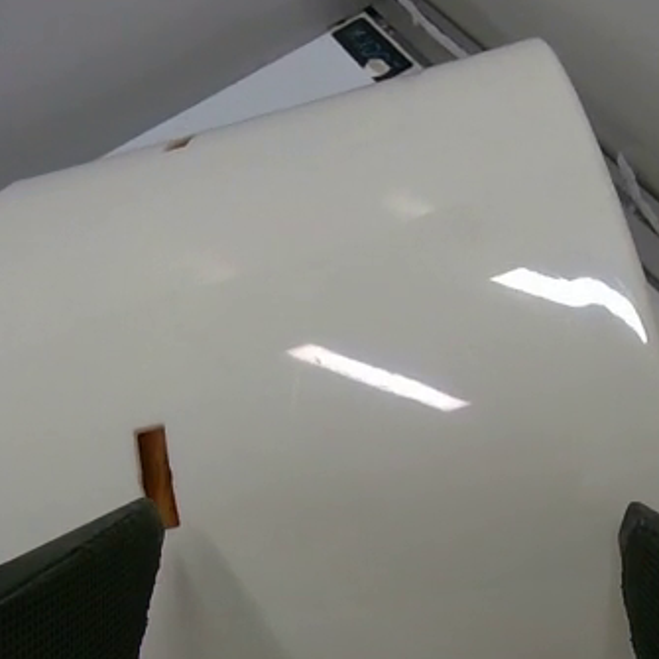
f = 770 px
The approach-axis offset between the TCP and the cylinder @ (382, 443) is 1.6 cm.
